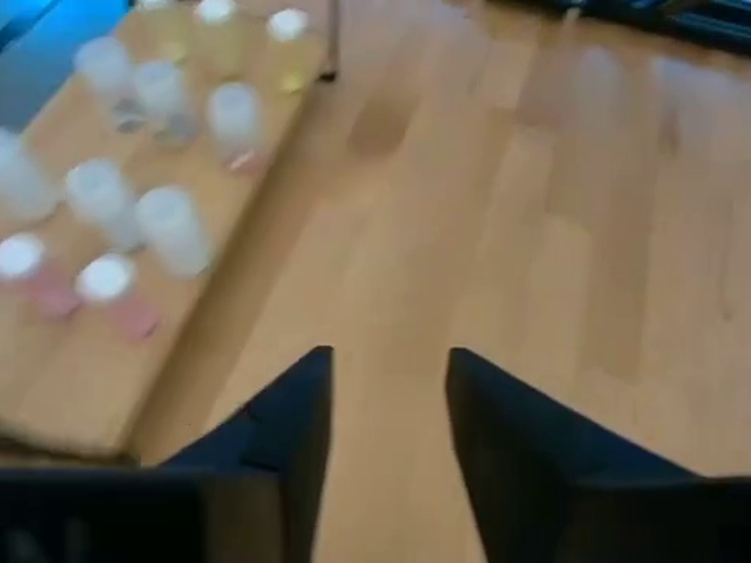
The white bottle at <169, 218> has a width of 0.036 m.
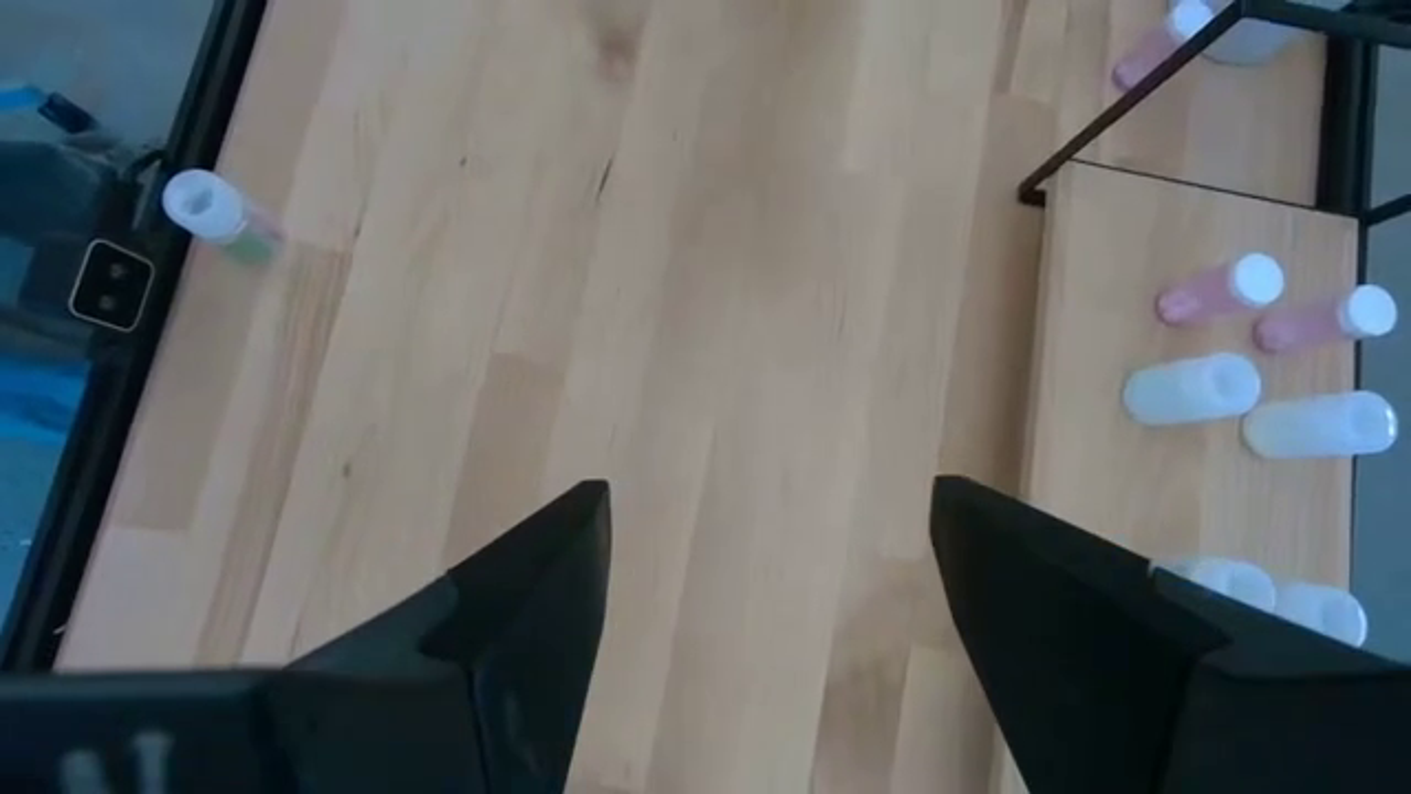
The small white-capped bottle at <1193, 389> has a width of 0.031 m.
